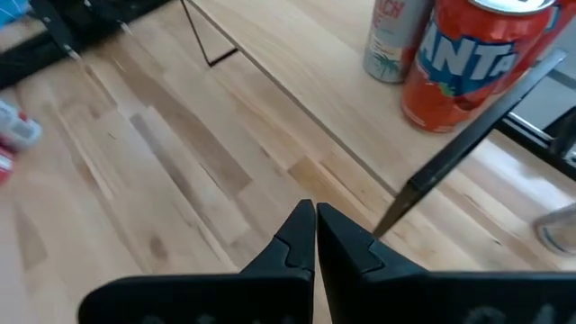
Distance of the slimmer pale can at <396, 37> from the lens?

Roughly 24.4 centimetres from the viewpoint.

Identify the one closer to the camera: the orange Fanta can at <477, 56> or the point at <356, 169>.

I'd say the orange Fanta can at <477, 56>.

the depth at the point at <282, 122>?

It's about 45.7 centimetres away.

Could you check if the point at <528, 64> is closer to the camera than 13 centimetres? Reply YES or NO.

NO

